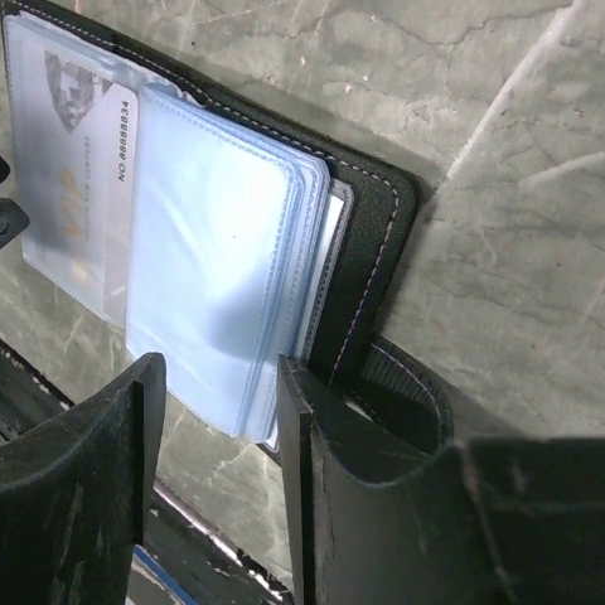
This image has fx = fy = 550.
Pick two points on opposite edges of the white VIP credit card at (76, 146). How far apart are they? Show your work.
Real size ≈ 9.1 cm
Endpoints: (69, 44), (88, 307)
Size in pixels = √((88 − 69)² + (307 − 44)²) = 264 px
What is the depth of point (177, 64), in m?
0.145
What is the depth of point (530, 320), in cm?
10.7
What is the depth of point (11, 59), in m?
0.179
